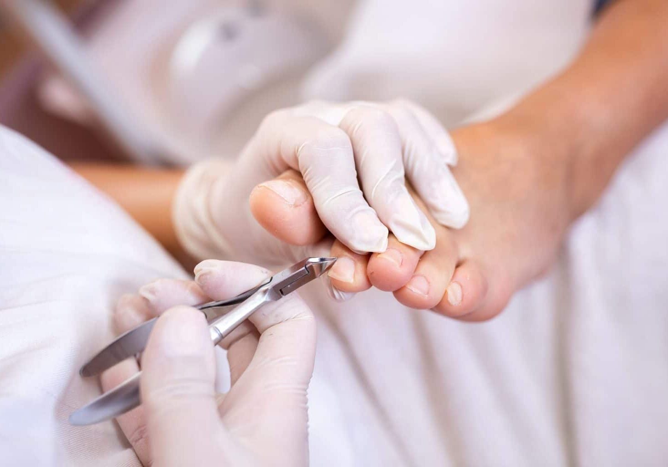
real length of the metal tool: 111 mm
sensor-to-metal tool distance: 236 mm
